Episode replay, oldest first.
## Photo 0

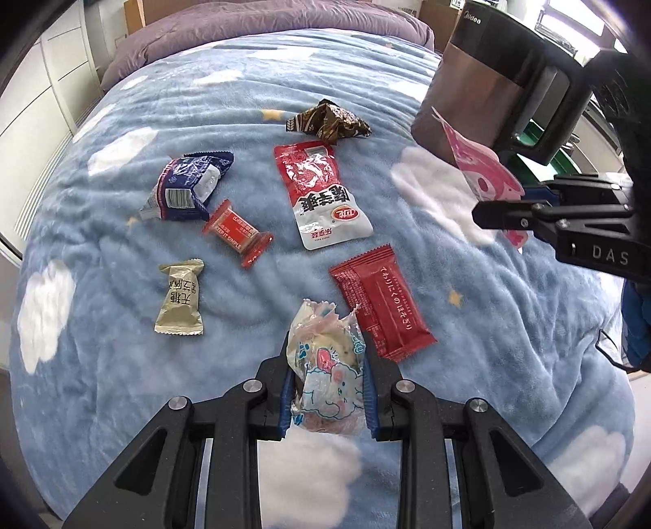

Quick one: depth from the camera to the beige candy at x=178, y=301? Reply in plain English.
Its depth is about 164 mm.

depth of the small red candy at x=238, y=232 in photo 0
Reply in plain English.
197 mm, roughly.

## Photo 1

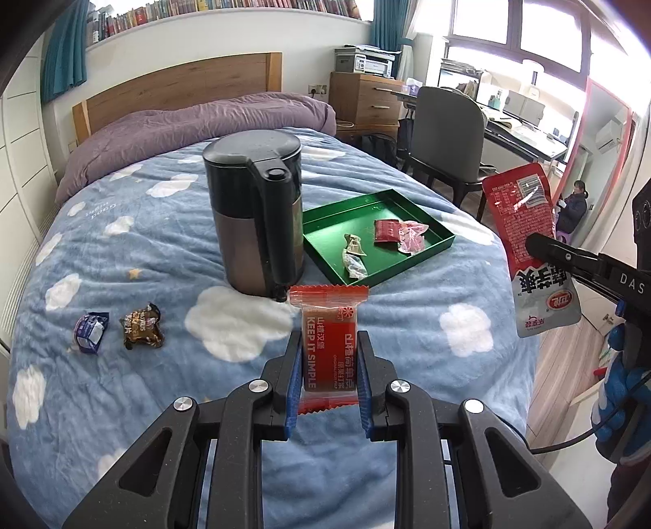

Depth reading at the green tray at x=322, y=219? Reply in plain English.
It's roughly 555 mm from the lens.

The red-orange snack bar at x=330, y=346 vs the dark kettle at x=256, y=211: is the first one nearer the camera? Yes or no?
yes

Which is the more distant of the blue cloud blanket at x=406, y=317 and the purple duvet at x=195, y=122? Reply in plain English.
It's the purple duvet.

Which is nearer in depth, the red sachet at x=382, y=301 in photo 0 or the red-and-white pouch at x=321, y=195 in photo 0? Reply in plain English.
The red sachet, by the look of it.

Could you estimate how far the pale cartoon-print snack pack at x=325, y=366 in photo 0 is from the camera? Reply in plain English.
The pale cartoon-print snack pack at x=325, y=366 in photo 0 sits about 91 mm away.

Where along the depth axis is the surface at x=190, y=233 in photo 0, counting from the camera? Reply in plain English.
Somewhere near 203 mm.

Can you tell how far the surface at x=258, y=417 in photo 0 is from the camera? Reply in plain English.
Looks like 68 mm.

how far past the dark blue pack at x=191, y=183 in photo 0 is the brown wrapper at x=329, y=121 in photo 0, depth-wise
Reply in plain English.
42 mm, approximately.

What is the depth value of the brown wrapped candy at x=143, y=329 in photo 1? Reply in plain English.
Roughly 296 mm from the viewpoint.

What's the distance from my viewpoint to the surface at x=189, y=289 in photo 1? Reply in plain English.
The depth is 384 mm.

